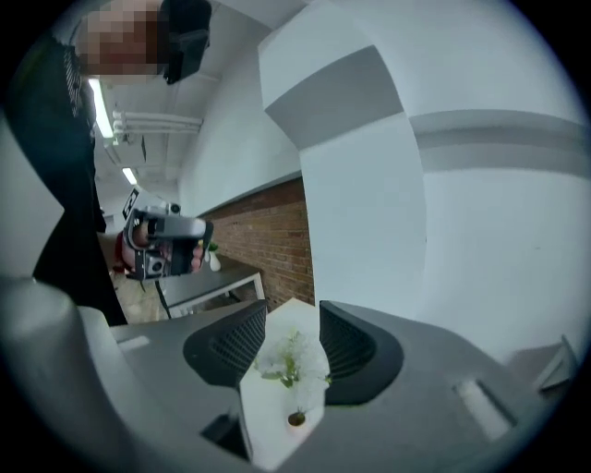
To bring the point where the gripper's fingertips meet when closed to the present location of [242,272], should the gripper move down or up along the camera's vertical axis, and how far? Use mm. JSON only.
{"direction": "down", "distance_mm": 304}

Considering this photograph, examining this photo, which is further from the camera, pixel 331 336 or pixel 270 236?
pixel 270 236

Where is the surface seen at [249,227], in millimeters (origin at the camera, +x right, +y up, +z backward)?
(-372, 35, -1172)

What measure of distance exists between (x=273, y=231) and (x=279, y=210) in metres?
0.16

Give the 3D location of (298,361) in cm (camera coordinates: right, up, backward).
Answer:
(1.9, -43.1, -36.5)

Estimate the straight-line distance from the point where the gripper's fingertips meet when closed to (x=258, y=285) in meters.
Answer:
1.16

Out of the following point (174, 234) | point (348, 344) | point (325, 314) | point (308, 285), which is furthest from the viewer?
point (308, 285)

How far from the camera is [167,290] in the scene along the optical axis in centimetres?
84.4

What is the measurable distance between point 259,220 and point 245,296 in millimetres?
961

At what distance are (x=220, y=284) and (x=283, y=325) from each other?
684mm

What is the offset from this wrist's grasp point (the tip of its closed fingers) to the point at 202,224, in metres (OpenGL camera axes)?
(-0.102, 0.061, -0.046)

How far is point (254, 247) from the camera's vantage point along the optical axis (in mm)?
1180

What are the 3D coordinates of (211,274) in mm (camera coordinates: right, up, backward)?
(-749, -394, -1142)

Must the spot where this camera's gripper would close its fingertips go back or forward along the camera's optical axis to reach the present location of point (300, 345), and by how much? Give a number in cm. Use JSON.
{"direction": "forward", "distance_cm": 32.0}

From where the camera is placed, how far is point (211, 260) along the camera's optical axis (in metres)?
1.22

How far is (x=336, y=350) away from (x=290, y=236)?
0.81m

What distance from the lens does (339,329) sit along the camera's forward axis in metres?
0.08

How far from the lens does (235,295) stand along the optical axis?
1655mm

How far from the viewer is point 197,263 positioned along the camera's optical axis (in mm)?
191

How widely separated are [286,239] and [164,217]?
0.79m

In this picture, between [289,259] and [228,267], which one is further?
[228,267]

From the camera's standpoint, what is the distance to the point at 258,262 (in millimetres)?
1188

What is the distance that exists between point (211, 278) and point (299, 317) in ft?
2.89

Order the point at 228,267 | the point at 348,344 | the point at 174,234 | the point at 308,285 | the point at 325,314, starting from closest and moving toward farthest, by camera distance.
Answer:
the point at 348,344 < the point at 325,314 < the point at 174,234 < the point at 308,285 < the point at 228,267

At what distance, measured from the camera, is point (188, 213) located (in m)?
2.20

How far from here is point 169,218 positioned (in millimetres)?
139

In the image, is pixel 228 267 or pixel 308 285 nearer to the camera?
pixel 308 285
